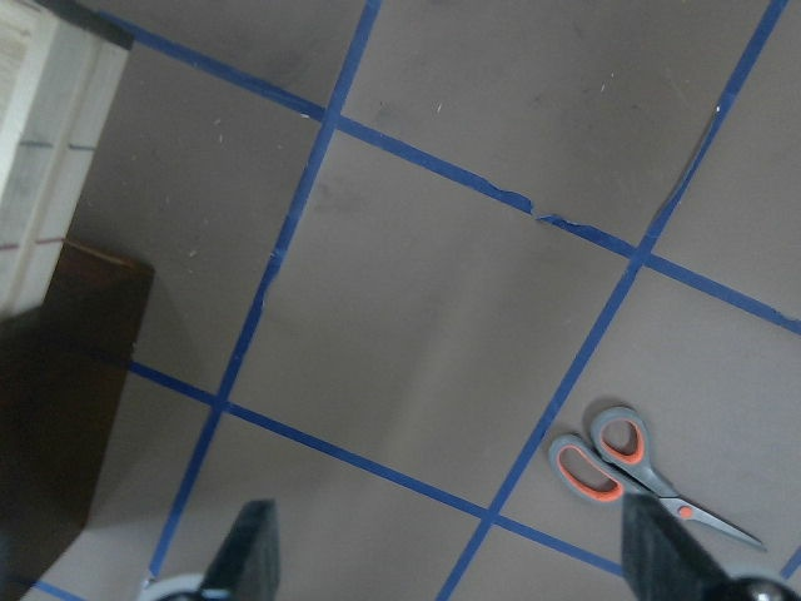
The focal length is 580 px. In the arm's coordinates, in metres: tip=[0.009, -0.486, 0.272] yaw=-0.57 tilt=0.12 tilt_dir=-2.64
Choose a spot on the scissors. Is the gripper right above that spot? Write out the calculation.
Scissors: at (630, 457)
Where the gripper would land: (442, 303)
Offset right in the image ~ 0.145 m
Offset up in the image ~ -0.124 m
Image right, in the arm's axes = (cos(yaw), sin(yaw)) = (cos(-0.57), sin(-0.57)) = (0.842, -0.540)
Image up, in the arm's axes = (-sin(yaw), cos(yaw)) = (0.540, 0.842)
Move = offset right * image right + offset up * image up = 0.145 * (0.842, -0.540) + (-0.124) * (0.540, 0.842) = (0.055, -0.183) m
Target = tip + move = (0.009, -0.486) + (0.055, -0.183) = (0.064, -0.669) m
Length of the move = sqrt(0.055**2 + (-0.183)**2) = 0.191 m
Lined up (within 0.02 m)? 0.191 >= 0.02, so no
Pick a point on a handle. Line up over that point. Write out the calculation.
Handle: at (568, 441)
Where the gripper would land: (442, 303)
Offset right in the image ~ 0.097 m
Offset up in the image ~ -0.110 m
Image right, in the arm's axes = (cos(yaw), sin(yaw)) = (cos(-0.57), sin(-0.57)) = (0.842, -0.540)
Image up, in the arm's axes = (-sin(yaw), cos(yaw)) = (0.540, 0.842)
Move = offset right * image right + offset up * image up = 0.097 * (0.842, -0.540) + (-0.110) * (0.540, 0.842) = (0.022, -0.145) m
Target = tip + move = (0.009, -0.486) + (0.022, -0.145) = (0.031, -0.631) m
Length of the move = sqrt(0.022**2 + (-0.145)**2) = 0.147 m
Lined up before moving (within 0.02 m)? 0.147 >= 0.02, so no
